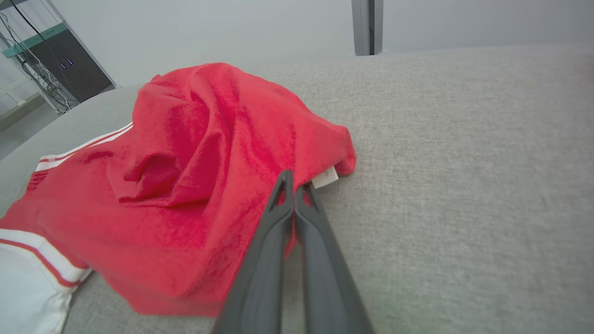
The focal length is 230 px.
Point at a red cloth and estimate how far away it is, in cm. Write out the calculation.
Pixel: (147, 207)
Endpoints: (98, 272), (276, 84)
Span in pixels = √((276 − 98)² + (272 − 84)²) = 259 px
Actual span ≈ 14.8 cm
Distance from the camera = focal length × actual span / span in pixels = 230 × 14.8 / 259 = 13.1 cm
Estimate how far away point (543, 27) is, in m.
0.393
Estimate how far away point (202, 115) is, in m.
0.138
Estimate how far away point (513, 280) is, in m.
0.090
